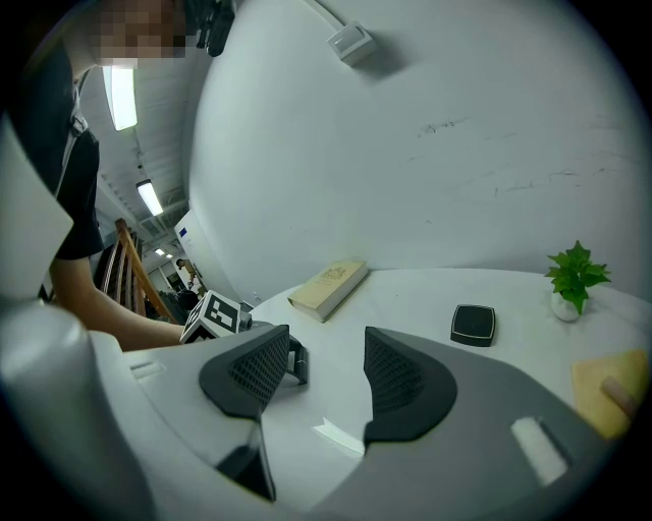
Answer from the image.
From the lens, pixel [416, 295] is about 0.308 metres away.
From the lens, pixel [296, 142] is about 0.421 metres away.
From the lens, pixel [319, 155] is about 0.402 metres away.
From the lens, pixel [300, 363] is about 0.244 metres away.
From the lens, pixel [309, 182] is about 0.475 metres away.
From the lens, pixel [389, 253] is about 0.424 metres away.
